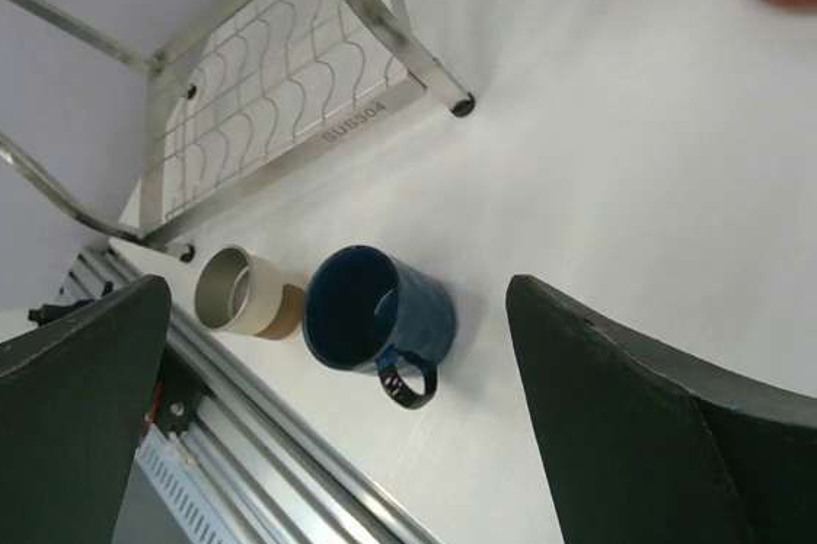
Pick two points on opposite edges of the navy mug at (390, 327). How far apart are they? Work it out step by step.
True size ≈ 11.2 cm
Edges: (309, 285), (443, 355)
Apparent size = √((443 − 309)² + (355 − 285)²) = 151 px
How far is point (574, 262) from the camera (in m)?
0.40
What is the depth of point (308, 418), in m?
0.50
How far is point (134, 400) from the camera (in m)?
0.12
